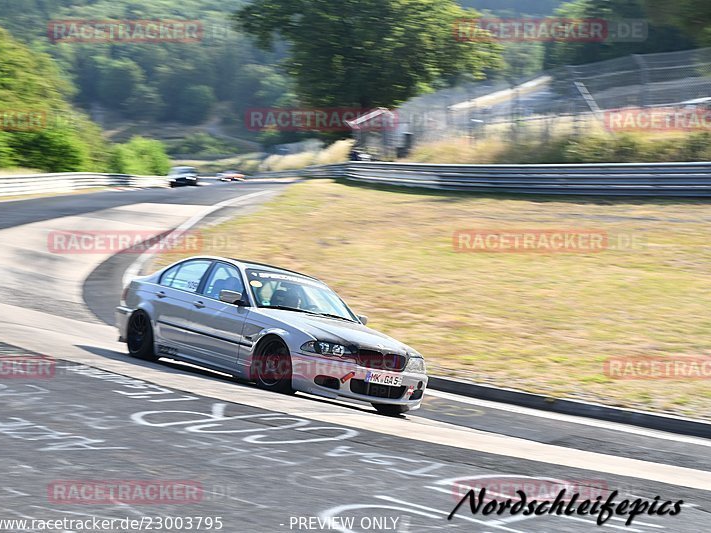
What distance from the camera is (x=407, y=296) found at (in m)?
16.2

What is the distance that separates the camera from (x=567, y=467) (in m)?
6.75

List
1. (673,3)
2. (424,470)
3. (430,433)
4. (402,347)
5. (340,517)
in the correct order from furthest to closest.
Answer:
(673,3) > (402,347) > (430,433) > (424,470) > (340,517)

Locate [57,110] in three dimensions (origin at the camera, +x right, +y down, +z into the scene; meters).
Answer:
(-20.53, -10.75, 64.94)

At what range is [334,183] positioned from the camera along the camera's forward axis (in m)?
37.8

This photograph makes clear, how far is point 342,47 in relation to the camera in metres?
54.4

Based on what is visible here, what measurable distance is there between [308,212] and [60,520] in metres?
23.0

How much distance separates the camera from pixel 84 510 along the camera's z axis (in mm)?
4679

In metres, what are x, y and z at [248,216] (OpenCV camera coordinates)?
(-2.95, -1.38, 26.08)

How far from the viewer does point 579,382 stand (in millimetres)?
11111

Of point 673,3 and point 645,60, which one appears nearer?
point 645,60

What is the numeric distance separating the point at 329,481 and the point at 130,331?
599 cm

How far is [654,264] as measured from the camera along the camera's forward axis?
1802 centimetres

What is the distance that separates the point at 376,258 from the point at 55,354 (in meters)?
11.0

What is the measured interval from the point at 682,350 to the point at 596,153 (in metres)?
16.6

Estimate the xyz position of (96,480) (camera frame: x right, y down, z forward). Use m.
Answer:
(-1.42, 1.17, 5.17)

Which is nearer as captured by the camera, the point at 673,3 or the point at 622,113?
the point at 622,113

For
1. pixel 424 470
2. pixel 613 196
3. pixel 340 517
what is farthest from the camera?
pixel 613 196

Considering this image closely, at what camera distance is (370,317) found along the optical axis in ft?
48.1

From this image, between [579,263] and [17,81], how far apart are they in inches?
2059

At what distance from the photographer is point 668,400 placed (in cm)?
1048

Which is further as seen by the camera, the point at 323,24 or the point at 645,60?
the point at 323,24

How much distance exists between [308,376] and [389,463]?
9.42ft
